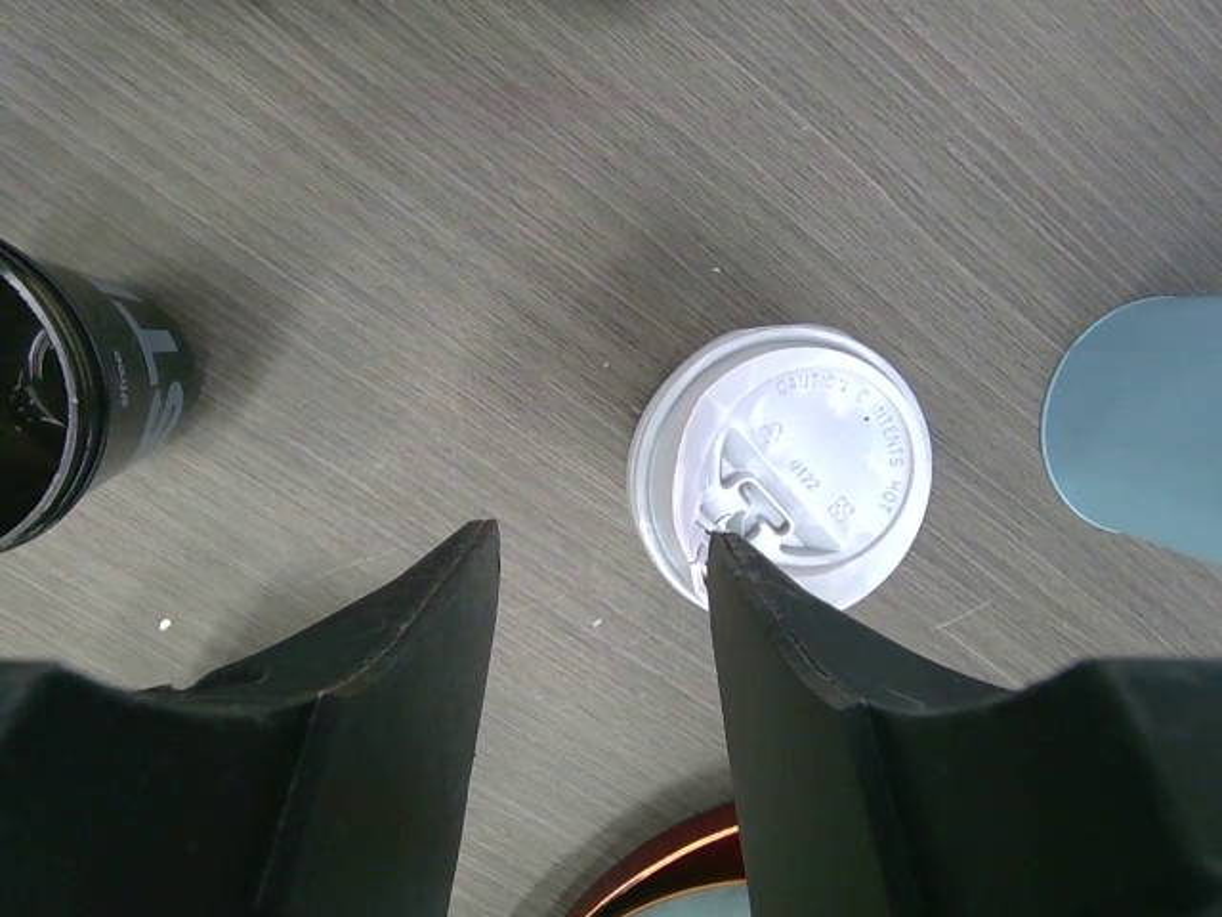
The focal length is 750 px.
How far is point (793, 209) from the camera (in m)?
0.30
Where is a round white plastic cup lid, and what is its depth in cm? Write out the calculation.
Location: (812, 469)
Edges: (627, 467), (932, 467)
Span in the image = 932 − 627 = 305 px
True span ≈ 8.7 cm
Distance from the camera = focal length × true span / span in the image = 750 × 8.7 / 305 = 21.4 cm
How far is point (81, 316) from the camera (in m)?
0.19
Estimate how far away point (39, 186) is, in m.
0.26
